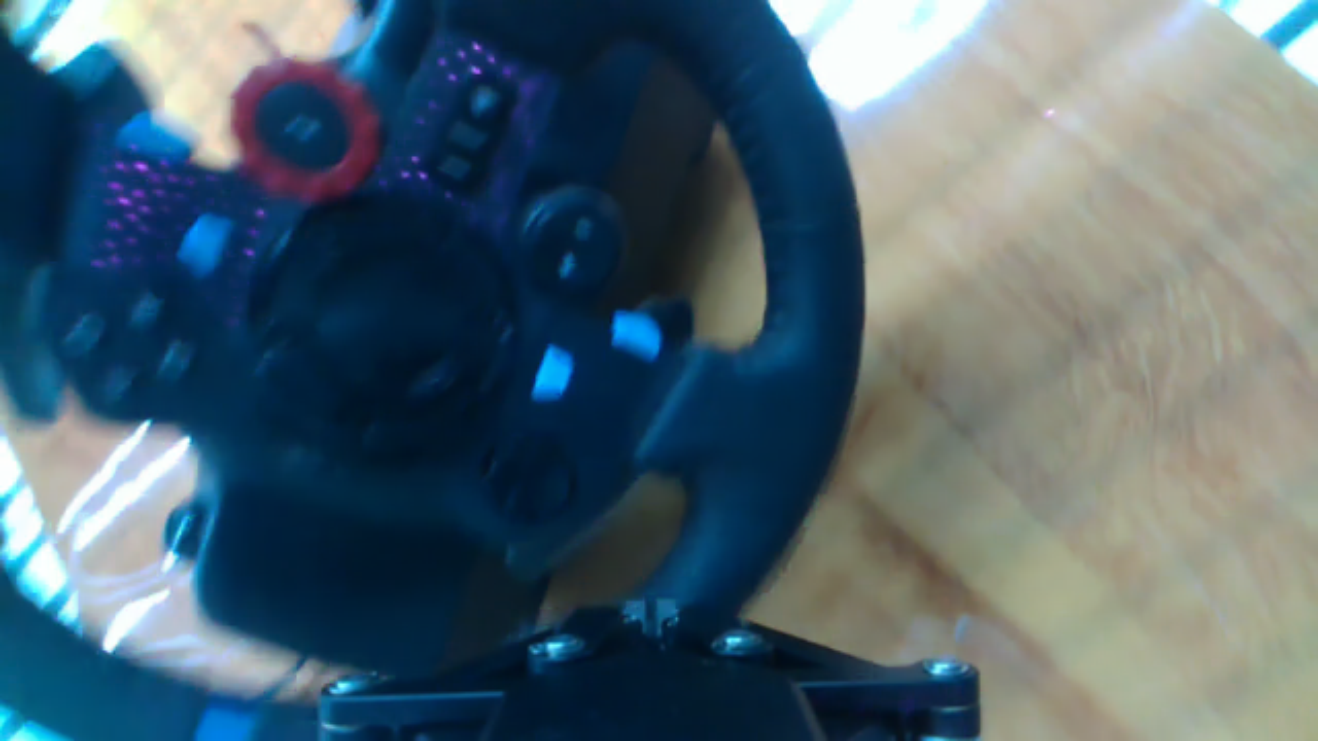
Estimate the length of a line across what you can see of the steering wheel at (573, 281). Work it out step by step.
True size: about 21.1 cm
Opposite edges: (62, 209), (861, 322)
Size in the image = sqrt((861 - 62)^2 + (322 - 209)^2) = 807 px
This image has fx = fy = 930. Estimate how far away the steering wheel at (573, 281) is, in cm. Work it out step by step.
Depth = focal length * true size / size in the image = 930 * 21.1 / 807 = 24.3 cm
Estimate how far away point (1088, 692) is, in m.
0.322
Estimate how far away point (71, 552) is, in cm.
54.4
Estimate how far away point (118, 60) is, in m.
0.243
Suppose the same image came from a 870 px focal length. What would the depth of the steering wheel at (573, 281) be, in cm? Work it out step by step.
Depth = focal length * true size / size in the image = 870 * 21.1 / 807 = 22.7 cm
